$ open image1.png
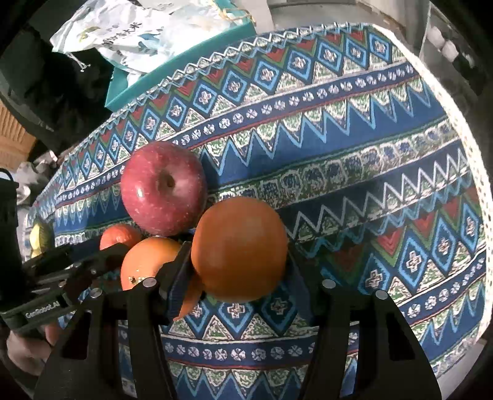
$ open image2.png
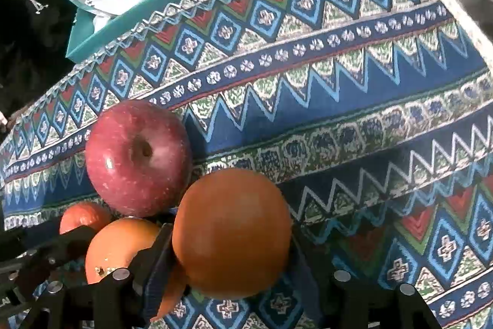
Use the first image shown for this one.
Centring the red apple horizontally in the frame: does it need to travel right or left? Right
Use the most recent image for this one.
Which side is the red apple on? Left
